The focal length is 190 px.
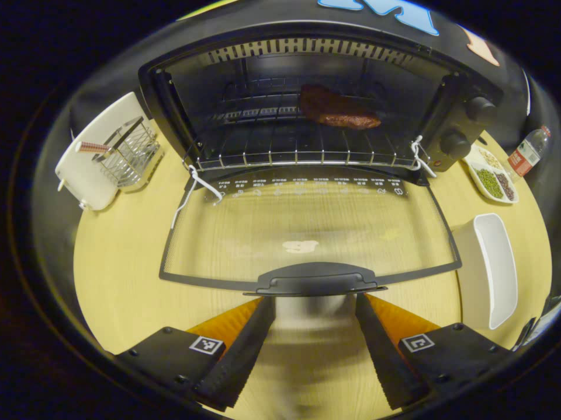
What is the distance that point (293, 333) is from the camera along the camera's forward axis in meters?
0.133

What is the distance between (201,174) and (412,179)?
0.264 m

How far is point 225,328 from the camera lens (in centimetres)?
9.1

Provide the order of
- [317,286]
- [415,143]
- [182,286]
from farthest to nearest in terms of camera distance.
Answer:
[182,286] > [415,143] > [317,286]

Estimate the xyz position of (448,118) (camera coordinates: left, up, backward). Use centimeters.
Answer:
(-15.7, 10.6, -10.3)

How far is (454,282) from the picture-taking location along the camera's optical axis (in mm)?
125

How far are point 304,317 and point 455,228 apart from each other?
0.714 ft

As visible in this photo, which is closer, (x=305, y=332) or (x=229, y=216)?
(x=305, y=332)

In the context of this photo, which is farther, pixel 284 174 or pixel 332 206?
pixel 284 174

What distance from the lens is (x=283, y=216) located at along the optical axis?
0.644 ft

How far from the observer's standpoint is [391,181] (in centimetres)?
20.2

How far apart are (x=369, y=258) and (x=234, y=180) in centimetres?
18.7

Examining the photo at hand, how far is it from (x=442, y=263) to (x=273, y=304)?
0.186 metres

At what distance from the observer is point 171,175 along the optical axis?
263mm

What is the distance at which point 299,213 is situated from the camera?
19.6cm

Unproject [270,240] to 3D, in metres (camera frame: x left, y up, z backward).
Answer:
(0.011, -0.034, -0.184)

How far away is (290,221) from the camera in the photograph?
19.2 cm

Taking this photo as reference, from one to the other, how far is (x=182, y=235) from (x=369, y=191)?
9.03 inches

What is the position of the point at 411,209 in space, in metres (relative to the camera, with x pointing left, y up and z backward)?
(-0.151, 0.001, -0.179)

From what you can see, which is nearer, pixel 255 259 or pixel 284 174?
pixel 255 259

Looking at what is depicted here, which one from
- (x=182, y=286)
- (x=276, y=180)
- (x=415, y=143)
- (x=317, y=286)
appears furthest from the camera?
(x=276, y=180)

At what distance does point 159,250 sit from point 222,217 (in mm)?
103

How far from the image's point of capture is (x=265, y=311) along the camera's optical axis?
0.412 ft
